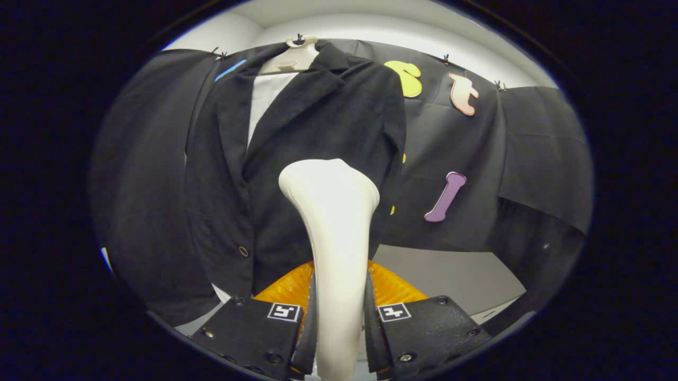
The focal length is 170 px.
(1) Given the spot at pixel (439, 248) and the black jacket at (312, 132), return the one farther from the camera.
Solution: the spot at pixel (439, 248)
(2) Does the spot at pixel (408, 110) appear closer to the camera than the spot at pixel (278, 298) in this picture? Yes or no?
Solution: no
(3) Checking: how far is the spot at pixel (281, 288) from my camera right now? A rough figure will do.
Solution: 9 centimeters
(4) The spot at pixel (360, 263) is how far from the camera? A rough figure will do.
Solution: 11 centimeters
(5) What is the distance between the camera and the spot at pixel (297, 124)? A rough figure will do.
Solution: 21 centimeters
(6) Distance of the spot at pixel (401, 190) from the lens? A rough figure will do.
Solution: 71 centimeters
(7) From the spot at pixel (401, 190), how far is the black jacket at (312, 132)? A rough figure will do.
Solution: 58 centimeters
